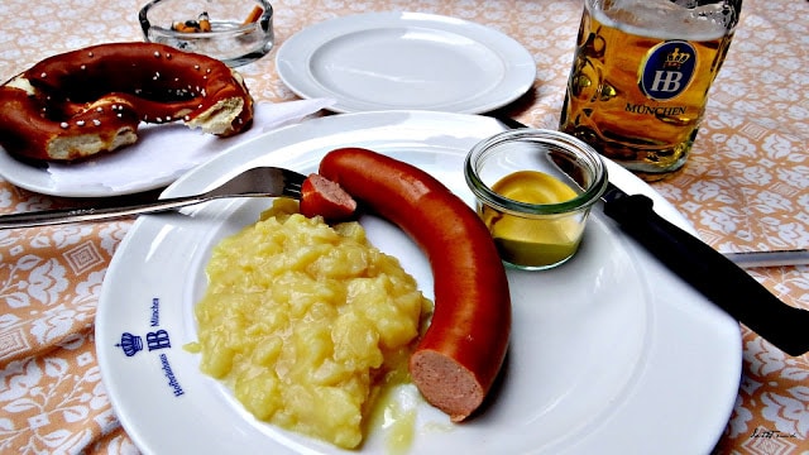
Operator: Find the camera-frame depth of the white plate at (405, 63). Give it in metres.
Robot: 0.639 metres
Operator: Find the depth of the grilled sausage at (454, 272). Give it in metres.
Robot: 0.413 metres
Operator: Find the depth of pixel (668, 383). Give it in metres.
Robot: 0.393 metres
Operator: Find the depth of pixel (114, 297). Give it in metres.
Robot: 0.416 metres
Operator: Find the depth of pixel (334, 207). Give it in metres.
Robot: 0.471 metres
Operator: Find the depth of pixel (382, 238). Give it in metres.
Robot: 0.480 metres
